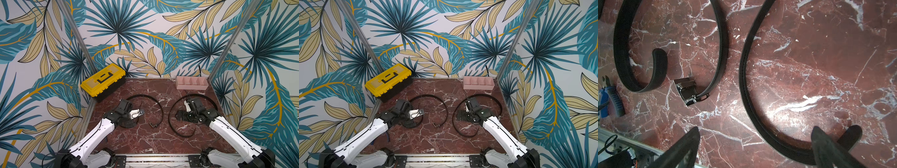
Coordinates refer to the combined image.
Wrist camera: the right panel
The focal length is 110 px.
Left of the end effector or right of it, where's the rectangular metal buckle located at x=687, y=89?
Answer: left
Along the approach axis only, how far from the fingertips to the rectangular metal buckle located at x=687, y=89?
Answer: 16.0 cm
